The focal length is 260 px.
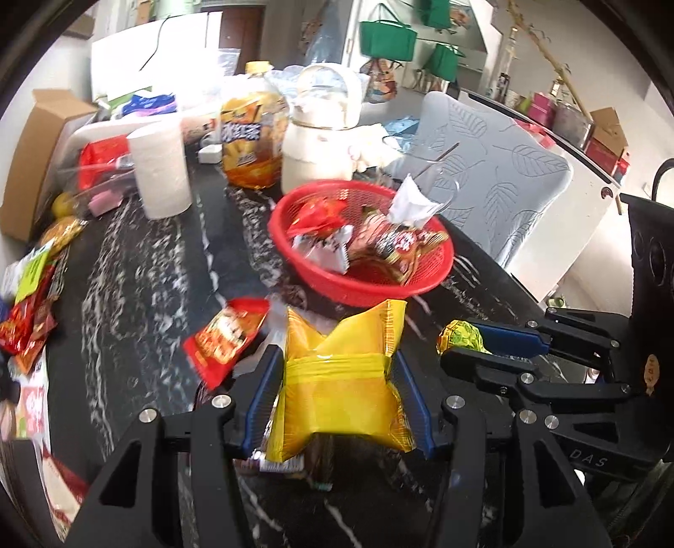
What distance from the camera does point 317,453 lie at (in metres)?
0.141

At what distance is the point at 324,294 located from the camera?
0.233m

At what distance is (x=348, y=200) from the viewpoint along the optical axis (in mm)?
309

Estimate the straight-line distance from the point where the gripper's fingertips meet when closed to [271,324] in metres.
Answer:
0.076

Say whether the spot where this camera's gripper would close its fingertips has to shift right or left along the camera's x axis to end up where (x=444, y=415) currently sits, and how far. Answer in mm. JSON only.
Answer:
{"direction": "right", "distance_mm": 36}

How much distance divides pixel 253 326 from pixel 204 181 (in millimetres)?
326

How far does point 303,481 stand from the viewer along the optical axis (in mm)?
138

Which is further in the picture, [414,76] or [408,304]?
[414,76]

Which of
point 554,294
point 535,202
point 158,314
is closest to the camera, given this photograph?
point 158,314

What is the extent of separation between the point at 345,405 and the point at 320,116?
28.0 centimetres

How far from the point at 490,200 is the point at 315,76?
0.474 m

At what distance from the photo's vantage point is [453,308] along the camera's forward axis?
0.860ft

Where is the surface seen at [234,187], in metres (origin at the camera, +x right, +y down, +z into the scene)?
(-0.160, -0.154, 0.366)

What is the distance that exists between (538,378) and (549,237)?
62.97 inches

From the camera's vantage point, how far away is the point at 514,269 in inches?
55.34

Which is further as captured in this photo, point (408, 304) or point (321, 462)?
point (408, 304)

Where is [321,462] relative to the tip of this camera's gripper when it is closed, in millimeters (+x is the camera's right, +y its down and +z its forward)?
(-9, 79, 8)

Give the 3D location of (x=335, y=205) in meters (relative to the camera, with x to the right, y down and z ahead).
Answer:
(0.000, -0.078, 0.244)

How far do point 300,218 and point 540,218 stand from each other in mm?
543

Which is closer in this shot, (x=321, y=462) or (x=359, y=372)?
(x=359, y=372)

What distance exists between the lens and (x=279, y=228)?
0.216 metres

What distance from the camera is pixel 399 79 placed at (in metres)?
1.653

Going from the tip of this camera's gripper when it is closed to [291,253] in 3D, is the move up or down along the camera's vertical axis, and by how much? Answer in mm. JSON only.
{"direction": "up", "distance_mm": 60}

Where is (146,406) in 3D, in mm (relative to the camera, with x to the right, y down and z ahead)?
(-150, 95, 148)

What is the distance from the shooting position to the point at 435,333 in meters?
0.237

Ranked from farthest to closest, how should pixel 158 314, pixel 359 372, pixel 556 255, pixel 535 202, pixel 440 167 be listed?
pixel 556 255 → pixel 535 202 → pixel 440 167 → pixel 158 314 → pixel 359 372

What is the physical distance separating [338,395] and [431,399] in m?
0.033
